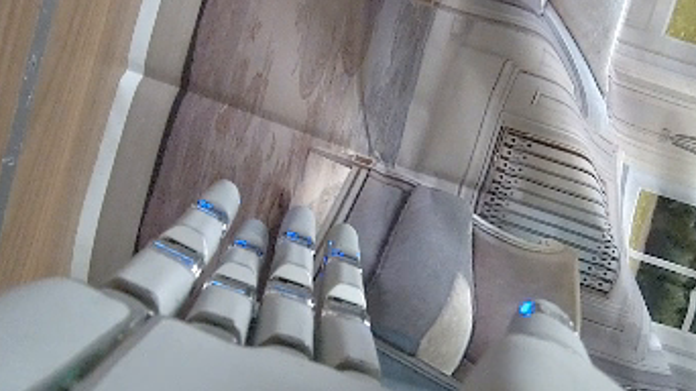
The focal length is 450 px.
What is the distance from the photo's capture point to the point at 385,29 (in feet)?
1.693

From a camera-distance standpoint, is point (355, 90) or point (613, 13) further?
point (613, 13)

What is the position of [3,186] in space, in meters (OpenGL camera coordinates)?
(-0.227, 0.004, -0.302)

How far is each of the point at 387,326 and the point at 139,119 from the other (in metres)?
0.330

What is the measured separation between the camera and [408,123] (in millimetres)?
527

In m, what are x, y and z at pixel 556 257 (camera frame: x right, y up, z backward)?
(0.251, -0.070, -0.535)

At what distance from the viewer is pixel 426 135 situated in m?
0.528

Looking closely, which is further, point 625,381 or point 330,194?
point 625,381

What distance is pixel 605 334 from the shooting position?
542 mm

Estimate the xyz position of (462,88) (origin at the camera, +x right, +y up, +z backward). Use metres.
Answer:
(0.130, 0.109, -0.519)

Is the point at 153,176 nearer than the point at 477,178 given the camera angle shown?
Yes

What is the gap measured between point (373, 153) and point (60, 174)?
306mm

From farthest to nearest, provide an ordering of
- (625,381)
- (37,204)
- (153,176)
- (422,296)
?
(625,381)
(422,296)
(153,176)
(37,204)

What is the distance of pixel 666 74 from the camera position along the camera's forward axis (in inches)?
25.21

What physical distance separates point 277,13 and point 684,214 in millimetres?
613

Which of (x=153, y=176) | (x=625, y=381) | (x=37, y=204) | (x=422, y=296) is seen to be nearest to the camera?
(x=37, y=204)

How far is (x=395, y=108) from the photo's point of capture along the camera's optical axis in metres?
0.526

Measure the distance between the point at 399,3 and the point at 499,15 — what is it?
0.108 m

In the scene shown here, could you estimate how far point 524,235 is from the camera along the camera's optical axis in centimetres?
53.6

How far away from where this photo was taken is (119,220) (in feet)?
1.479

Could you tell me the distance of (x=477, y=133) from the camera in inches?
20.65

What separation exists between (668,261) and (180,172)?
0.672 metres

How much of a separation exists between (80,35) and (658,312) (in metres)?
0.774
